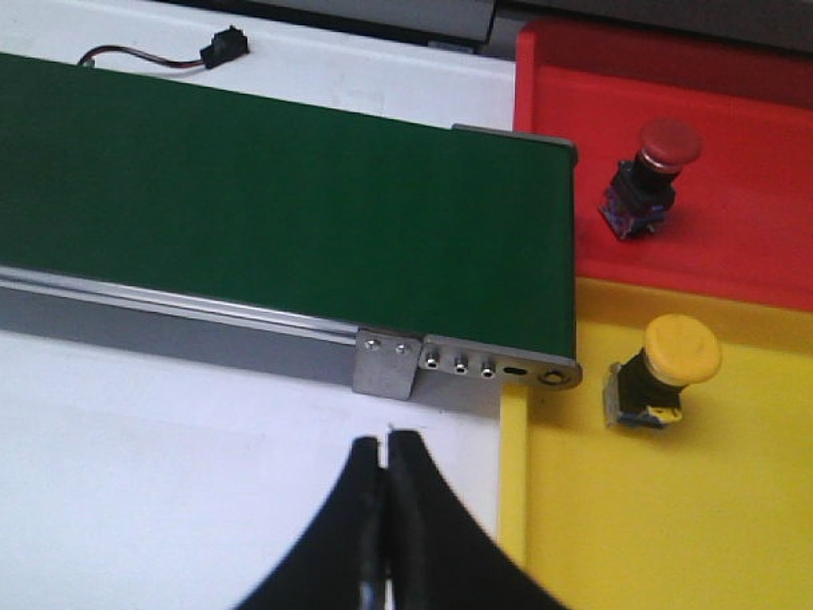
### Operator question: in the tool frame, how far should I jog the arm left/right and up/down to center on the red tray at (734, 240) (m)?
To line the gripper up with the red tray at (734, 240) in its own frame, it should move 0.243 meters right and 0.050 meters down.

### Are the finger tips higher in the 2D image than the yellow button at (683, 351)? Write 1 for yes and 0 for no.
0.

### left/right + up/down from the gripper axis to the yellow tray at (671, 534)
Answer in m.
To center the yellow tray at (671, 534) on the tool axis, the gripper moves 0.149 meters right and 0.165 meters down.

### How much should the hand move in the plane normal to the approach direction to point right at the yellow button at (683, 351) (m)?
To center the yellow button at (683, 351) on the tool axis, the gripper moves 0.145 meters right and 0.065 meters down.

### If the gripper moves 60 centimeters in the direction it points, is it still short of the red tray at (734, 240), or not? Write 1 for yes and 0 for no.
0

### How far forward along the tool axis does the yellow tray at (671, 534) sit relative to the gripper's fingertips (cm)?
In the gripper's forward direction, the gap from the tips to the yellow tray at (671, 534) measures 18.9 centimeters.

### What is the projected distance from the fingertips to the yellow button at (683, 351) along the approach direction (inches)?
Along the gripper's pointing direction, the yellow button at (683, 351) lies ahead of the fingertips by 7.9 inches.

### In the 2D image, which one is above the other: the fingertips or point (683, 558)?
The fingertips appear above point (683, 558) in the 2D image.

